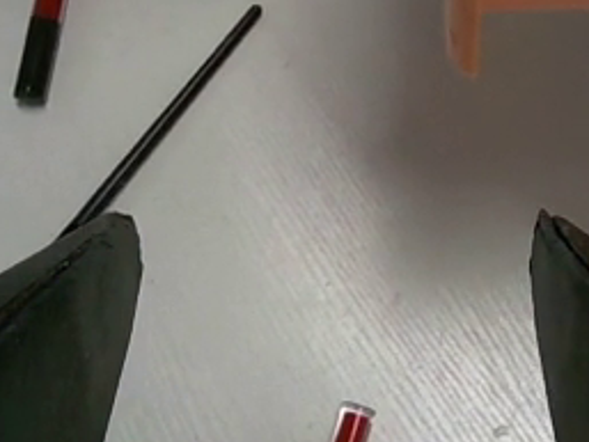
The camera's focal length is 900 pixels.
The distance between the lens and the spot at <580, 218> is 0.37 meters.
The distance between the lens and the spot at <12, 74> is 0.41 meters.
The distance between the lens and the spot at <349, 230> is 0.38 meters.
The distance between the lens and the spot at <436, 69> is 0.40 meters.
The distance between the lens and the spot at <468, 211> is 0.38 meters.
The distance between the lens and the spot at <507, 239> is 0.37 meters.
